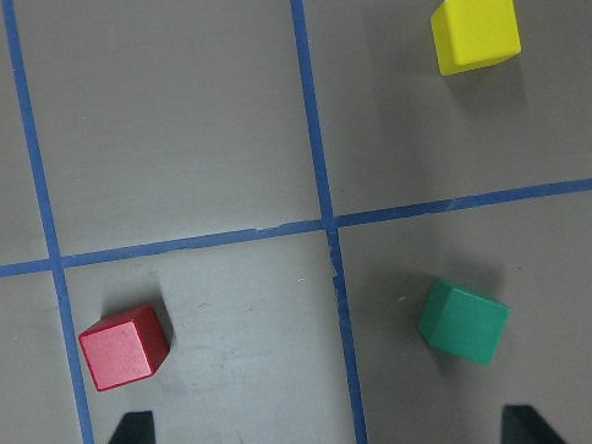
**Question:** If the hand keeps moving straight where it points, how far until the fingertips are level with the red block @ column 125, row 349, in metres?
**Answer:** 0.281 metres.

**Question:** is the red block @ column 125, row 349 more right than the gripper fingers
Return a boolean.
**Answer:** False

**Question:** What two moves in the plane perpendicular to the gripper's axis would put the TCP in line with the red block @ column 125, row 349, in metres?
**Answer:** 0.135 metres to the left, 0.077 metres down.

